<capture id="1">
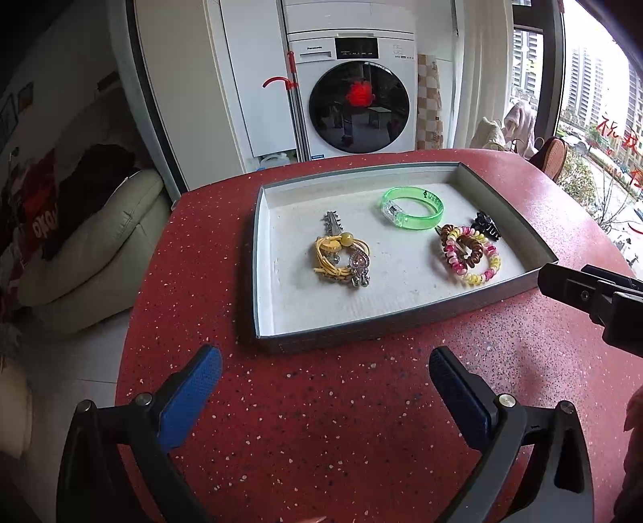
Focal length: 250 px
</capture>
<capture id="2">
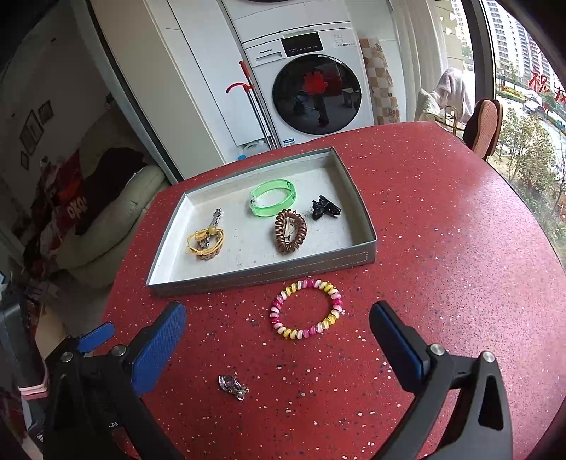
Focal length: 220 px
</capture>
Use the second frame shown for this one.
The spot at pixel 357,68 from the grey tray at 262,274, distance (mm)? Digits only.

1229

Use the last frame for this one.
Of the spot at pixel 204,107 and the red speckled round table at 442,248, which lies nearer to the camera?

red speckled round table at 442,248

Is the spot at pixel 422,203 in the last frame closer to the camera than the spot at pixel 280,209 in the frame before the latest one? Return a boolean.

True

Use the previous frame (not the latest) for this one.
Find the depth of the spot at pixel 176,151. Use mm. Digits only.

747

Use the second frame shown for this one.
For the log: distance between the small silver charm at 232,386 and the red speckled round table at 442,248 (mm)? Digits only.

266

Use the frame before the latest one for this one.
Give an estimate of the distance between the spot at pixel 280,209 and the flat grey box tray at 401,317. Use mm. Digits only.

218

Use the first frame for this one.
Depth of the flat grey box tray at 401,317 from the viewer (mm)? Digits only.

163

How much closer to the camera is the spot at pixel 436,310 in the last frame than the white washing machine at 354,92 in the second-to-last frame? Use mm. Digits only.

757

